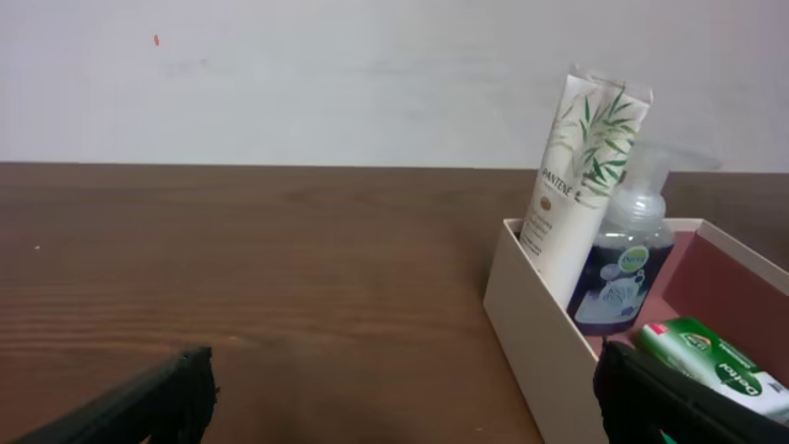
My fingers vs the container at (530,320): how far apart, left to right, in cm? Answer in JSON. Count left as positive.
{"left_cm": -9.0}
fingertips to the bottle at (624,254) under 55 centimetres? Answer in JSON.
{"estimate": true}
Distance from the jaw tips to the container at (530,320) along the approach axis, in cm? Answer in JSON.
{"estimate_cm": 14.2}
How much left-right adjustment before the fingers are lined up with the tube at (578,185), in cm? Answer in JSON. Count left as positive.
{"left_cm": -11.2}
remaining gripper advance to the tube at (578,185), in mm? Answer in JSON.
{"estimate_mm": 160}
